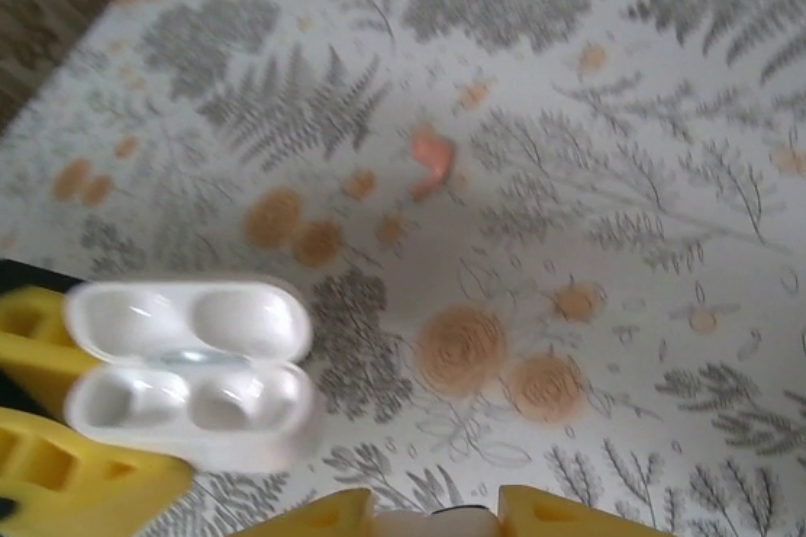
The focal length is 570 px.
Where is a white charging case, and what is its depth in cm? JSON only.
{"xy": [200, 385], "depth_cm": 13.7}
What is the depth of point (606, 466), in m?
0.207
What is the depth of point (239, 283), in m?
0.130
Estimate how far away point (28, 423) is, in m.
0.133
